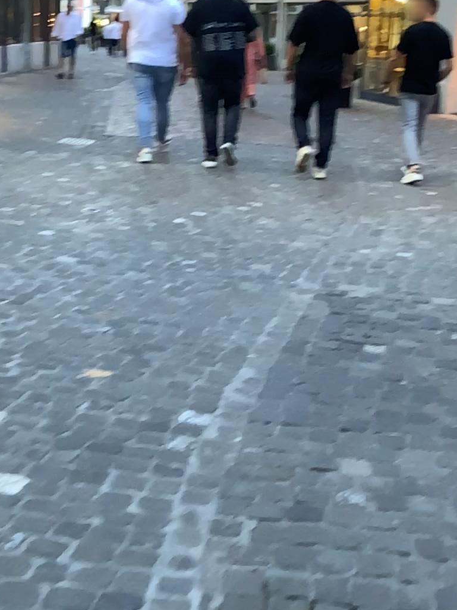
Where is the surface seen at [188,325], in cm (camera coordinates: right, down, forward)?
(-17, 9, 413)

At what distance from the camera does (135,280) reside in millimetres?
4727

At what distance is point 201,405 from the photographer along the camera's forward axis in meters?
3.28

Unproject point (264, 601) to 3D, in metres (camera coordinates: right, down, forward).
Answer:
(0.08, 0.66, 2.19)

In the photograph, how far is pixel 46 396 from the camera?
10.7ft

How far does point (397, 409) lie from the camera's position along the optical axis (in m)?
3.30

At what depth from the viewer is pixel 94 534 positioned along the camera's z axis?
7.99 ft

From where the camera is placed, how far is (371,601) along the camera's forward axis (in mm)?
2194

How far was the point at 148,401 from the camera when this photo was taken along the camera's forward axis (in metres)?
3.29

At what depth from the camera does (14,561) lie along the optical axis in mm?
2295

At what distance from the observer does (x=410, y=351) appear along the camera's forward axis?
3.89 metres
